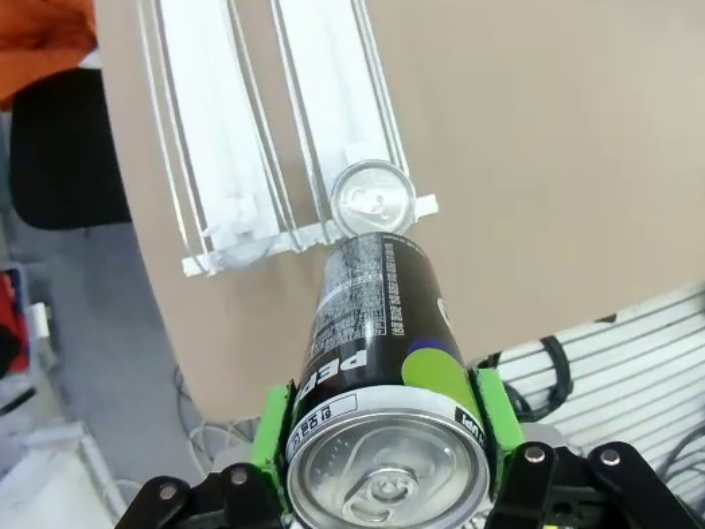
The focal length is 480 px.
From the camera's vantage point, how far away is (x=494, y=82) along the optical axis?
439 mm

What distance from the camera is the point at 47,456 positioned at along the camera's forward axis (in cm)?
138.5

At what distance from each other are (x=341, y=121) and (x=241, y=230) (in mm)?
137

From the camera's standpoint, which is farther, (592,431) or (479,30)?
(592,431)

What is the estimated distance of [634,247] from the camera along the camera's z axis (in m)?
0.469

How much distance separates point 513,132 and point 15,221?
154.5 centimetres

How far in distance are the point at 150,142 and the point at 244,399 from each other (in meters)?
0.275

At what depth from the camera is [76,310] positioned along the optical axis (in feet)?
4.519

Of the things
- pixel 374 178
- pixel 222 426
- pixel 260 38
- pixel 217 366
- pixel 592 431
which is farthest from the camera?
pixel 222 426

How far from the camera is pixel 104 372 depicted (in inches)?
55.39

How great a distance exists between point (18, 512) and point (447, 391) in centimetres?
152.0

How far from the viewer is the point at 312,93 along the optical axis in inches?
17.03

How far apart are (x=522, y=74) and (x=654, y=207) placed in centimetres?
20.9

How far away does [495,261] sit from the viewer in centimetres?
46.7

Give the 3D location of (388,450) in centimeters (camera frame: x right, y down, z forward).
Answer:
(0.8, 4.5, 11.3)

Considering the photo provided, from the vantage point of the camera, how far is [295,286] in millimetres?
465

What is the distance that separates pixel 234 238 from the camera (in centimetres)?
44.7

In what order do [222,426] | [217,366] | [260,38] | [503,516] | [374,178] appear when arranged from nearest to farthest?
[503,516] → [374,178] → [260,38] → [217,366] → [222,426]

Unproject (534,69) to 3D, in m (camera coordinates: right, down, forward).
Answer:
(0.181, -0.196, 0.437)

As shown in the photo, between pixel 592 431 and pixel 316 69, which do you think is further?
pixel 592 431

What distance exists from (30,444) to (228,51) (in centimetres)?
170.2

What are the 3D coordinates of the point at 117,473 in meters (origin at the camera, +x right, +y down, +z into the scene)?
(-0.825, 0.722, 1.458)
